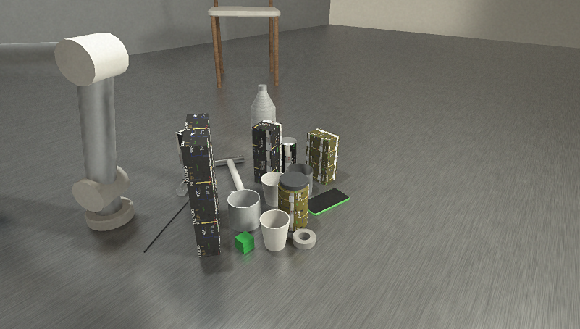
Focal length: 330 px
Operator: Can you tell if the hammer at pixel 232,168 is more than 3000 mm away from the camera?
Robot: No.
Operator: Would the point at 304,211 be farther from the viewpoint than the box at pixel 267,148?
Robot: No.
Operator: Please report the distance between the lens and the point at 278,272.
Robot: Roughly 797 mm.
